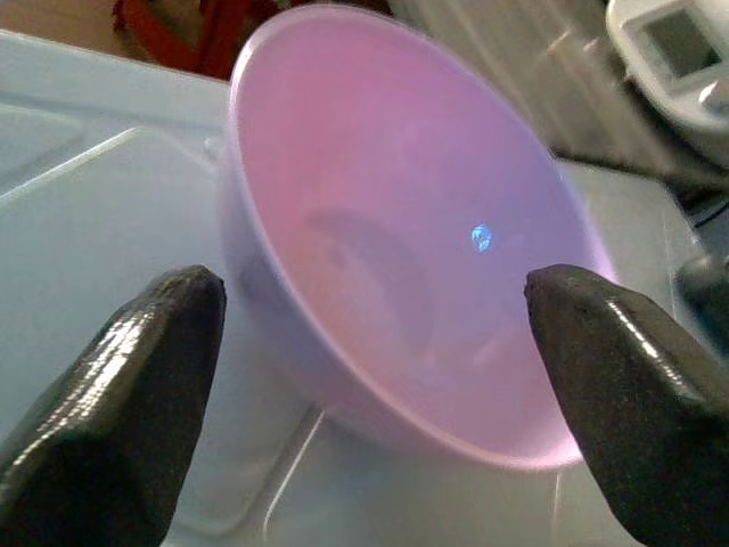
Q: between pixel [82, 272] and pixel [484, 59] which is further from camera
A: pixel [484, 59]
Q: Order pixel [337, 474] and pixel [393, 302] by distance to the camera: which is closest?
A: pixel [337, 474]
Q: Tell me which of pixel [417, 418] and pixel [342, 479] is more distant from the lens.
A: pixel [342, 479]
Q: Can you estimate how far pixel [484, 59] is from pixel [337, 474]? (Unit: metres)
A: 0.295 m
